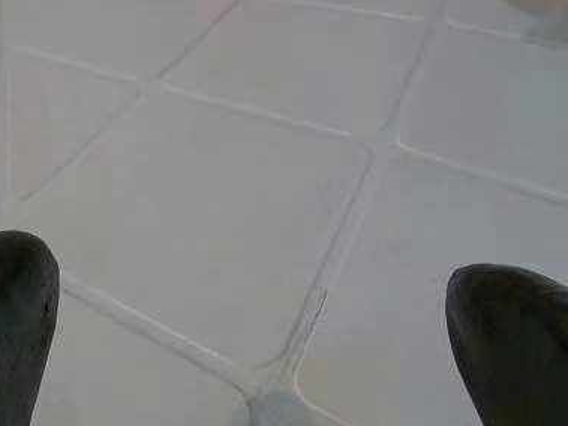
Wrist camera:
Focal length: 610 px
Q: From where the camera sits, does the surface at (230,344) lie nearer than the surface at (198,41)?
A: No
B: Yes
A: B
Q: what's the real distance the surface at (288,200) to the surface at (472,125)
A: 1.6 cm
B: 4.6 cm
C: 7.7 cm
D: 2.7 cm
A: C
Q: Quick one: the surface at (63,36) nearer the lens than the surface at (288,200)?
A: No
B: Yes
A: A
